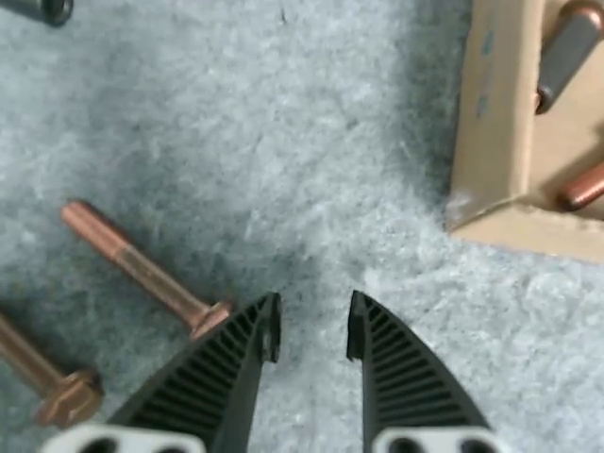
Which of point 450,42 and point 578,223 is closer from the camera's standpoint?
point 578,223

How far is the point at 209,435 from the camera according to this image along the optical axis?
78 millimetres

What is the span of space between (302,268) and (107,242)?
0.07 meters

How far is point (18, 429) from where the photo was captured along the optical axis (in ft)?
0.45

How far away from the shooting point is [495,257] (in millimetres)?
152

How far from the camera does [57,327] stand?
143 mm

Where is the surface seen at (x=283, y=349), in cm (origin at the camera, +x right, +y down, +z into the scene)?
(-1.0, 4.1, 14.3)

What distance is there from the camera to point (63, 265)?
147 millimetres

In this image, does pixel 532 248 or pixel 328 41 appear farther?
pixel 328 41

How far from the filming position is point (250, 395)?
10.3cm

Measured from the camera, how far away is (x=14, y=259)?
14.7 cm

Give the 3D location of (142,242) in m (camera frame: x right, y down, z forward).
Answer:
(-0.060, 0.005, 0.149)

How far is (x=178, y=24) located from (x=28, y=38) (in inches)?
2.32

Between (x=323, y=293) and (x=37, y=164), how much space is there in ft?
0.37

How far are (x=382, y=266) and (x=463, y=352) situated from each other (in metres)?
0.04

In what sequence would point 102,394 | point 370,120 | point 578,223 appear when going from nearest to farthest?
point 578,223 → point 102,394 → point 370,120

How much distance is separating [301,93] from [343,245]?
0.200 feet

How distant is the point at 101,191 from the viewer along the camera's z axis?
0.15 m

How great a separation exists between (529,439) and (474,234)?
6.9cm

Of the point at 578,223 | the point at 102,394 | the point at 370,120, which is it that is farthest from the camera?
the point at 370,120

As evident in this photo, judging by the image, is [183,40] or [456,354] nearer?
[456,354]

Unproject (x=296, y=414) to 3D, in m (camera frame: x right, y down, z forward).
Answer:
(-0.005, 0.061, 0.139)

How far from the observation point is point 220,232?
151 mm
